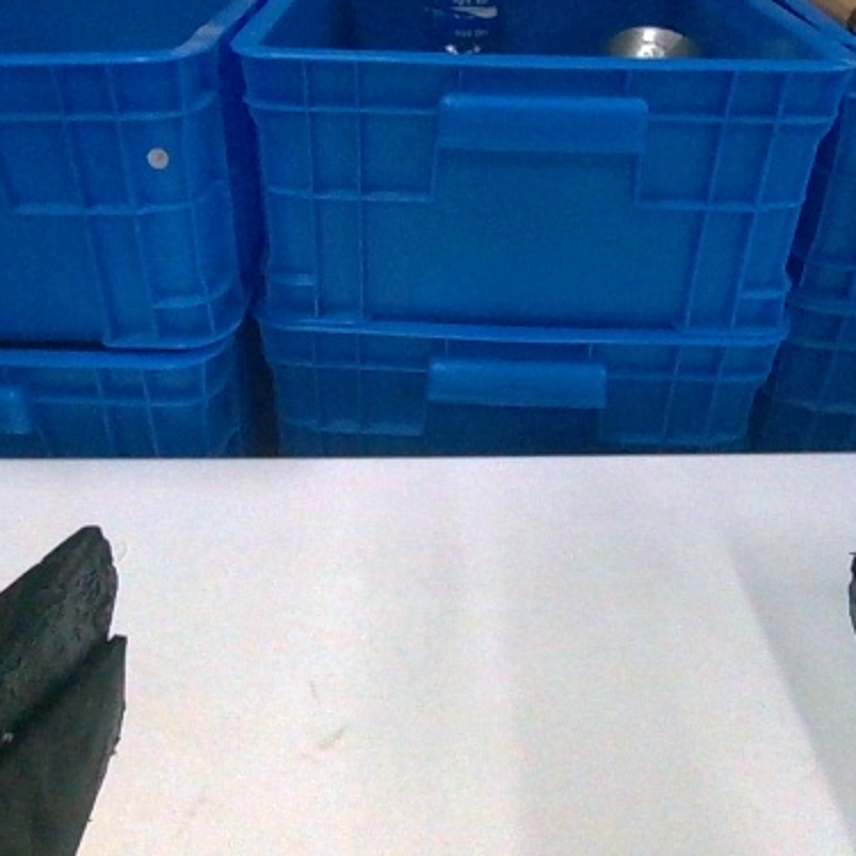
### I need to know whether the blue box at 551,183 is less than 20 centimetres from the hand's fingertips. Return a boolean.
false

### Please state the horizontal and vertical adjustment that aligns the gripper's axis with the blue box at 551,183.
right: 6.4 centimetres / down: 11.1 centimetres

